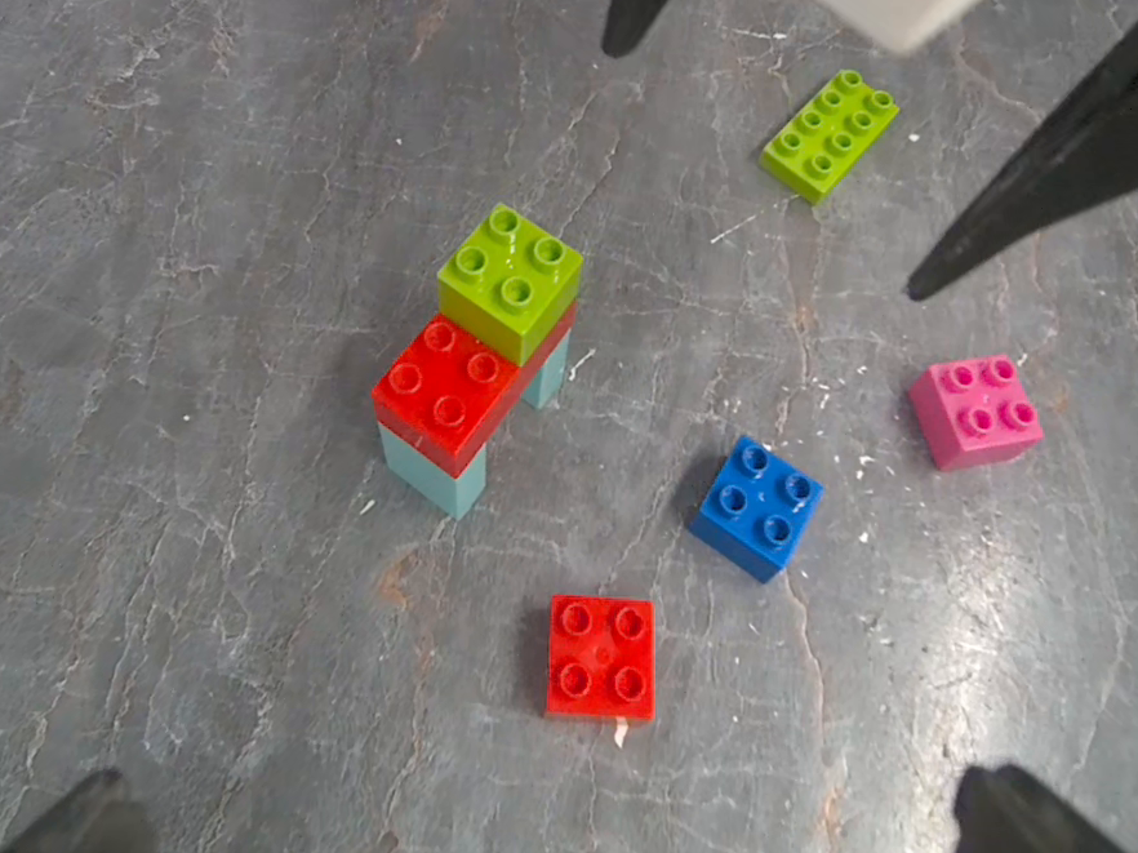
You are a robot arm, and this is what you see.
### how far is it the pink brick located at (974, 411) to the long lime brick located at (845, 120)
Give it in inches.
Approximately 5.4 in

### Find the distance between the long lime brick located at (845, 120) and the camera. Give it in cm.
Approximately 38.1 cm

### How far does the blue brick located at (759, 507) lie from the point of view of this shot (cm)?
Approximately 28.5 cm

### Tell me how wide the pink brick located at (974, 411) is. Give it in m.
Approximately 0.038 m

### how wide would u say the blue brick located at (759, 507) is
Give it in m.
Approximately 0.032 m

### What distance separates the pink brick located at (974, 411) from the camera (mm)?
Approximately 303 mm

